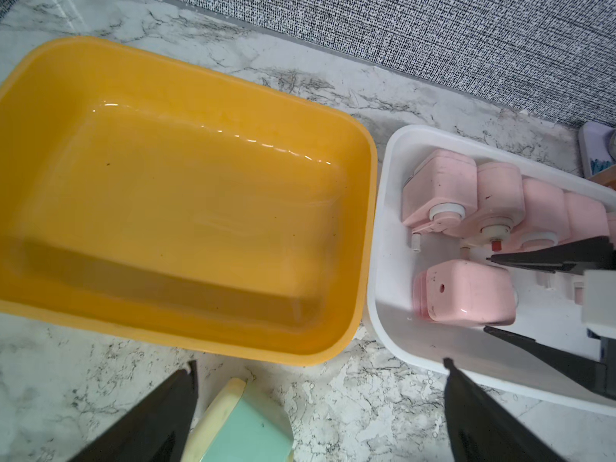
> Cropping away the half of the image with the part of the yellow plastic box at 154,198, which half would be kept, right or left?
Right.
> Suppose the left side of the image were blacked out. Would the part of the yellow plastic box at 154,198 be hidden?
Yes.
